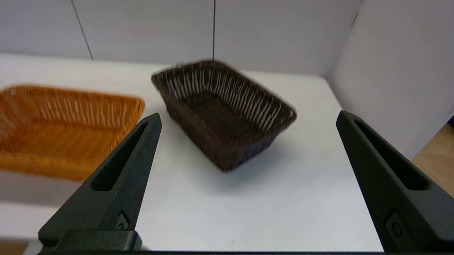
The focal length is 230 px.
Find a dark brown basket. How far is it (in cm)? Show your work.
Pixel: (223, 113)
Endpoints: (186, 134), (245, 76)
Apparent span = sqrt((245 - 186)^2 + (134 - 76)^2) = 83 px
Physical span ≈ 18.9 cm
Depth = focal length * physical span / apparent span = 230 * 18.9 / 83 = 52.4 cm
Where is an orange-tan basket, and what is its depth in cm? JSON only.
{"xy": [64, 131], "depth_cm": 48.2}
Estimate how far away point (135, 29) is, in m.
0.669
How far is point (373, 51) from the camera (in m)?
0.554
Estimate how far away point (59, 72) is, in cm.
68.1
